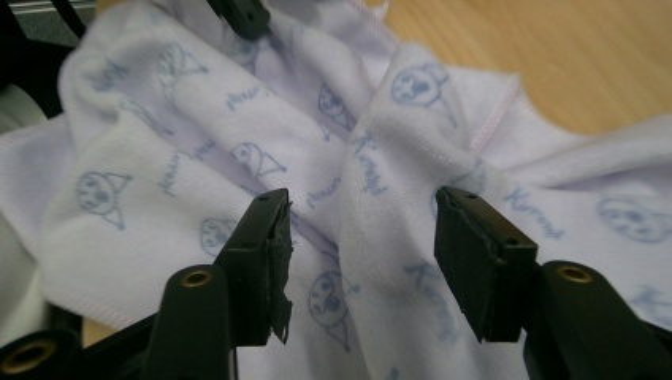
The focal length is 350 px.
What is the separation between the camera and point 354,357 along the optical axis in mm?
149

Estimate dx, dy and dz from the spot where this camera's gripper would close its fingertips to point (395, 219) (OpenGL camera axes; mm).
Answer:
(11, -3, -1)

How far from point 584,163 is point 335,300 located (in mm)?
141

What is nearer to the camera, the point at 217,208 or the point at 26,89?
the point at 217,208

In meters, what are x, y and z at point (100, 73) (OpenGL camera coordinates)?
(-0.121, 0.060, -0.176)

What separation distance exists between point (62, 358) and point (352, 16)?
0.202 metres

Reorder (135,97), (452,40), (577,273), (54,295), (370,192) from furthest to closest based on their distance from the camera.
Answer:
(452,40) → (135,97) → (54,295) → (370,192) → (577,273)

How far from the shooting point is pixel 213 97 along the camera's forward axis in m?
0.171

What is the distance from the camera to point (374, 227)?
0.371 feet

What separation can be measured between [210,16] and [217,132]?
0.251 feet

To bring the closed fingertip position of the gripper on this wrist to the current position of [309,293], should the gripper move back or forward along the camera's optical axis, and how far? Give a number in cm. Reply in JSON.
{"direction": "forward", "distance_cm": 4.0}

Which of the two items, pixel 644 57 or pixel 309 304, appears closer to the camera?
pixel 309 304

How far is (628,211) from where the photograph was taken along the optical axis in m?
0.171

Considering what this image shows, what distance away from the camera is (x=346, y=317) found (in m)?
0.153

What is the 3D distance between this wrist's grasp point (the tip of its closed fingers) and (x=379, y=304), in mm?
33

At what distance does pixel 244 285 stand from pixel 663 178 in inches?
8.37

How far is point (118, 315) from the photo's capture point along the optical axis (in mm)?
136

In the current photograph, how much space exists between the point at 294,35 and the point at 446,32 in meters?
0.111

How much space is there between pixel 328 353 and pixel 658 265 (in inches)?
6.25

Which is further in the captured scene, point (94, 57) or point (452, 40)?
point (452, 40)

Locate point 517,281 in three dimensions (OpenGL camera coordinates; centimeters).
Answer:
(3.7, -1.9, -7.0)

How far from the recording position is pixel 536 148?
0.648 ft

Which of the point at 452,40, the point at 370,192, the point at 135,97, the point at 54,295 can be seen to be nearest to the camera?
the point at 370,192

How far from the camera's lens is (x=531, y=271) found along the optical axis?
70 millimetres

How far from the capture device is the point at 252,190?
168mm

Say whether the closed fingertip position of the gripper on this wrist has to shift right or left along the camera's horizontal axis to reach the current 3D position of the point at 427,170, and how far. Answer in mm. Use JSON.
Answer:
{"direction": "right", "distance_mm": 23}

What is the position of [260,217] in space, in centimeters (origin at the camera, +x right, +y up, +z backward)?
(-1.8, -0.7, -8.5)
